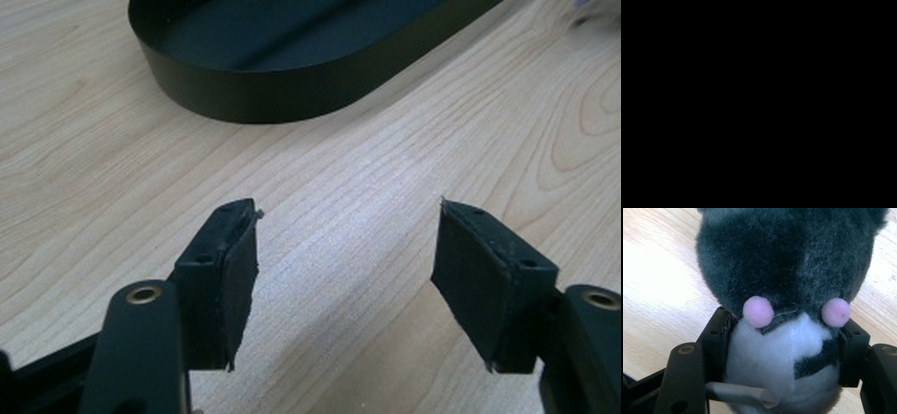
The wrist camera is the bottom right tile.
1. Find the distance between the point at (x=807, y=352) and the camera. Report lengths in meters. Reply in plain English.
The distance between the lens and the point at (x=807, y=352) is 0.066 meters.
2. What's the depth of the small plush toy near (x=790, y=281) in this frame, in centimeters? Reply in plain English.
The small plush toy near (x=790, y=281) lies at roughly 6.3 centimeters from the camera.
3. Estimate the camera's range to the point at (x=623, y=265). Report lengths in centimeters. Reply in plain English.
The depth of the point at (x=623, y=265) is 13.9 centimeters.
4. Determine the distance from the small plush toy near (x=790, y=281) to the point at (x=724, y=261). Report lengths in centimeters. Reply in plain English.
The straight-line distance between the small plush toy near (x=790, y=281) and the point at (x=724, y=261) is 2.4 centimeters.
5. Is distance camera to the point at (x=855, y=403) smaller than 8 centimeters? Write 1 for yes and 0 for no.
0
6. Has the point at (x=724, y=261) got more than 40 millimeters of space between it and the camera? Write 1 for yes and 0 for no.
1
